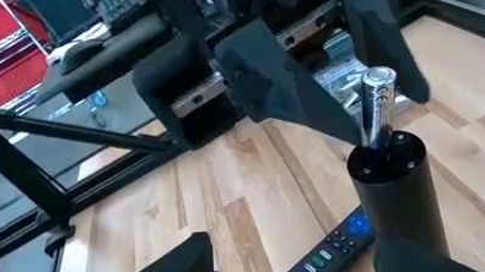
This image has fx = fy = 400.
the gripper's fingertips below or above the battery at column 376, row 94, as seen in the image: below
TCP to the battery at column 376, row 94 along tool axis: 61 millimeters
